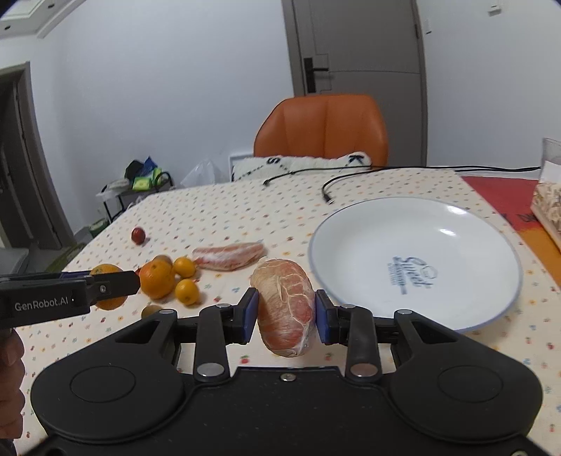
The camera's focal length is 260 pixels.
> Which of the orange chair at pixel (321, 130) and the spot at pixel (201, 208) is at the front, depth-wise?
The spot at pixel (201, 208)
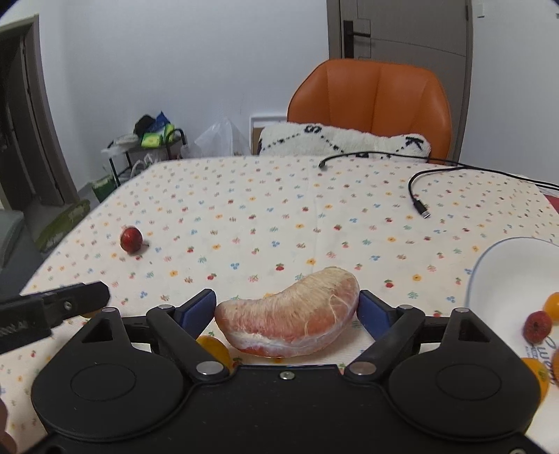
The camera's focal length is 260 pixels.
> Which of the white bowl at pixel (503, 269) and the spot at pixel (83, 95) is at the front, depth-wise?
The white bowl at pixel (503, 269)
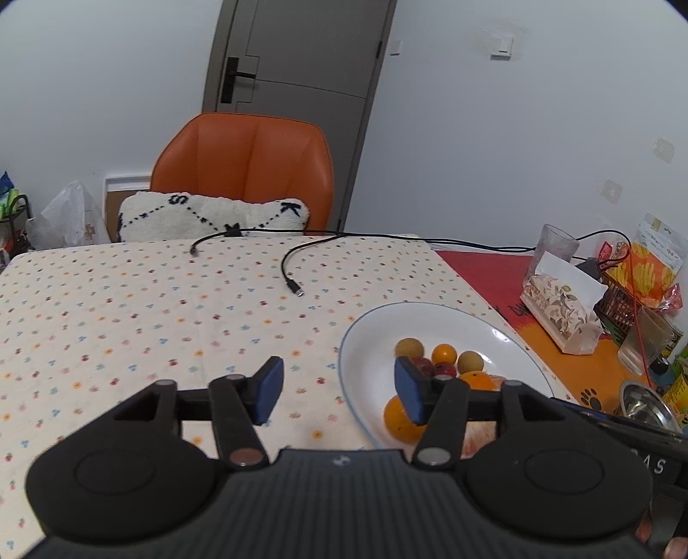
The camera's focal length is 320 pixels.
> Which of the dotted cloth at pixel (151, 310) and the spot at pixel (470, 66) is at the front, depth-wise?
The dotted cloth at pixel (151, 310)
